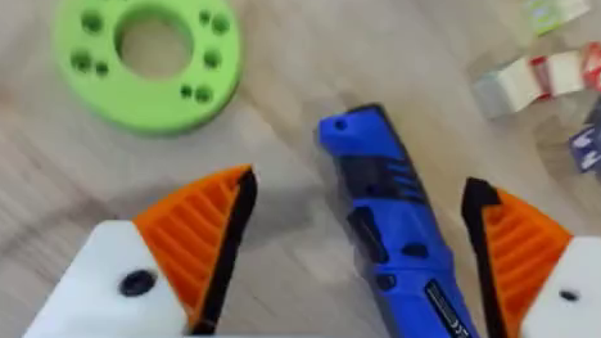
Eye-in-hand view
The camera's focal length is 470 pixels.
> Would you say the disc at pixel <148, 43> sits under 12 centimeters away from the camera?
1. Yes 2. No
2. No
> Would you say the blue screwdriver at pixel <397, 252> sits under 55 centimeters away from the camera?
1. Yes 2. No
1. Yes
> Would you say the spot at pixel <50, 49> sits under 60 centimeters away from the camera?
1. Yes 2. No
1. Yes
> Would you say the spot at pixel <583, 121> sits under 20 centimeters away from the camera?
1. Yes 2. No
2. No
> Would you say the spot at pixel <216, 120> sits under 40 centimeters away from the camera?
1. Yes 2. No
1. Yes
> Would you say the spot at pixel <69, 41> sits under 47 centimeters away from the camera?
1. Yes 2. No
1. Yes
